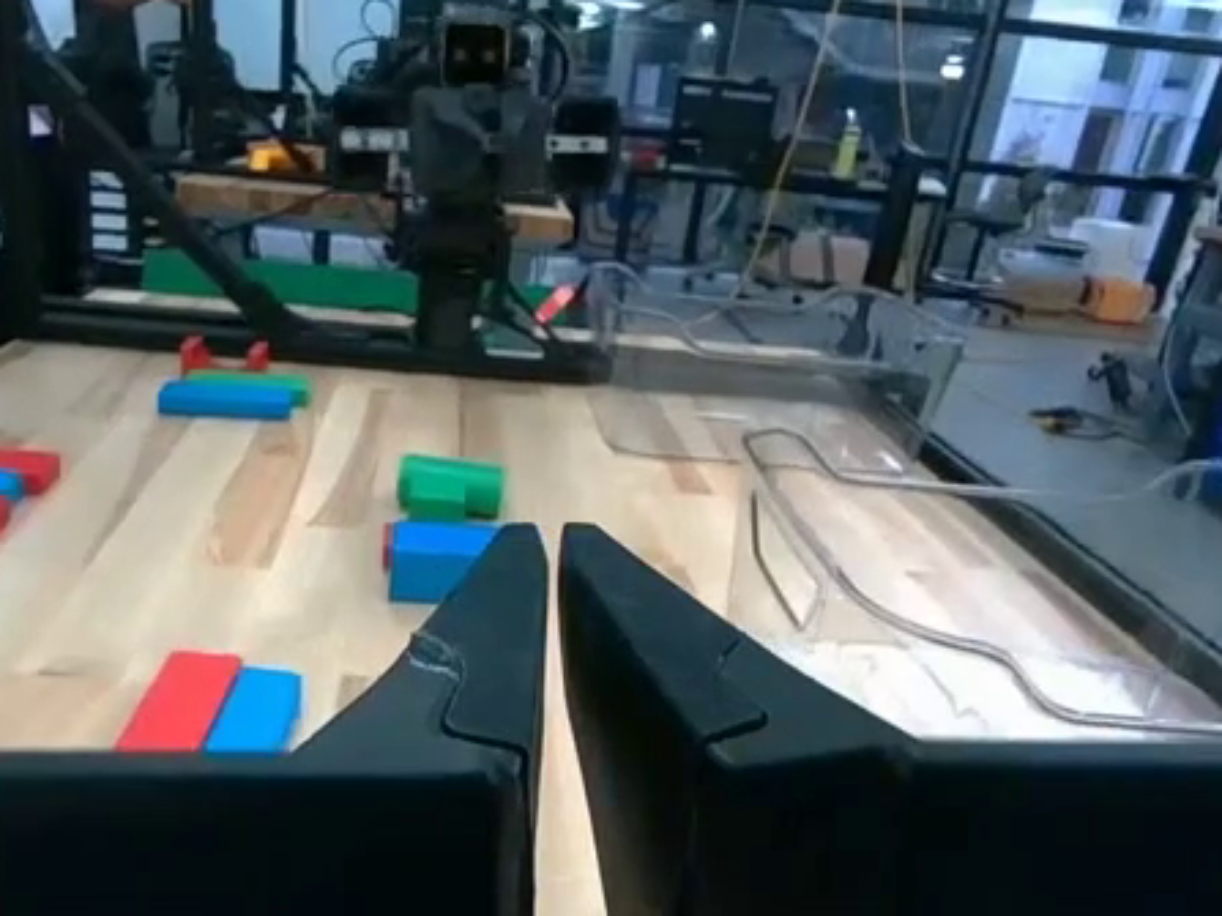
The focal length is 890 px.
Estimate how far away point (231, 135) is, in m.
1.855
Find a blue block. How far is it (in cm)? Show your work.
Pixel: (258, 715)
Edge pixels: (222, 710), (299, 710)
Span in the image = 299 - 222 = 77 px
Physical span ≈ 2.7 cm
Distance from the camera = focal length * physical span / span in the image = 890 * 2.7 / 77 = 31.2 cm
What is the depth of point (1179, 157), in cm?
448.2
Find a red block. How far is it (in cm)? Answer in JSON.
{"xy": [192, 684], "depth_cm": 33.4}
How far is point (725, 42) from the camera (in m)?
4.267
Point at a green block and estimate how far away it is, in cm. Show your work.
Pixel: (427, 468)
Edge pixels: (401, 479), (501, 493)
Span in the image = sqrt((501 - 401)^2 + (493 - 479)^2) = 101 px
Physical span ≈ 5.2 cm
Distance from the camera = focal length * physical span / span in the image = 890 * 5.2 / 101 = 45.8 cm
